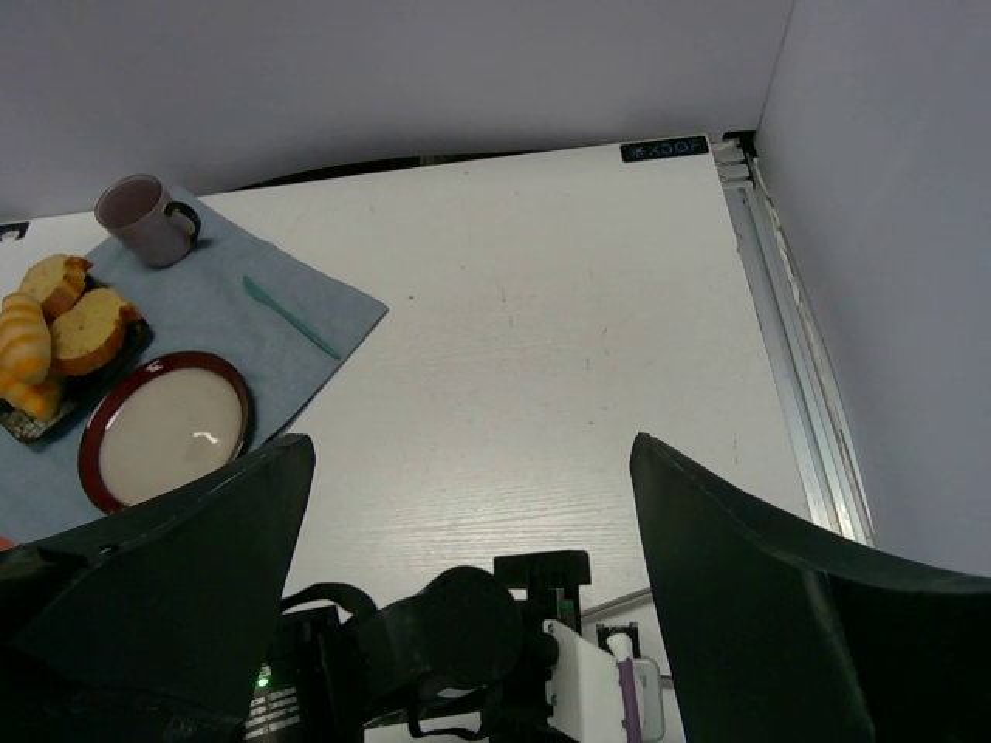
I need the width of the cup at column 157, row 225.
84 mm.
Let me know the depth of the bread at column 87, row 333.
703 mm.
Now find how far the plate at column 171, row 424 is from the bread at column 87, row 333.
153 mm.
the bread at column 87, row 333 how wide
108 mm.
